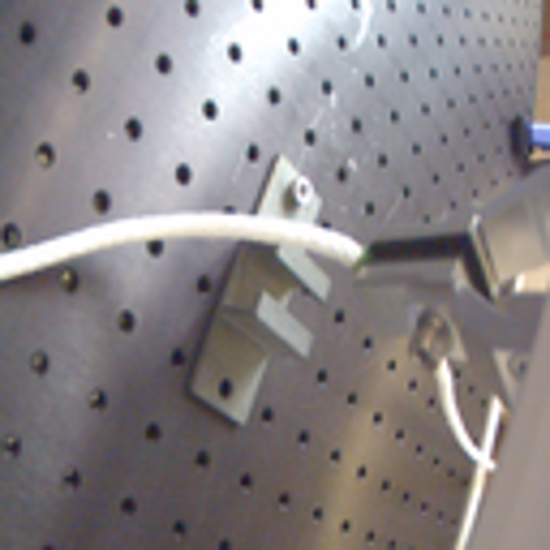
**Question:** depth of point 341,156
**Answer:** The camera is separated from point 341,156 by 9.1 inches.

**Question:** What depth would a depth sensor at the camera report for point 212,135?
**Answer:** The range from the camera to point 212,135 is 7.3 inches.

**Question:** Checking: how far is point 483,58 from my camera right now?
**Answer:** Seen from the camera, point 483,58 lies at a depth of 13.1 inches.

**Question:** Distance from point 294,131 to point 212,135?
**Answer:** The vector from point 212,135 to point 294,131 has a length of 1.8 inches.

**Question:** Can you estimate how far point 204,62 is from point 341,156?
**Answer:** The vector from point 341,156 to point 204,62 has a length of 3.3 inches.

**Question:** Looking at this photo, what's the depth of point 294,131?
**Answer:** Seen from the camera, point 294,131 lies at a depth of 8.3 inches.

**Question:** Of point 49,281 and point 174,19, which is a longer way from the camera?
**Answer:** Between point 174,19 and point 49,281, the one that lies farther from the camera is point 174,19.

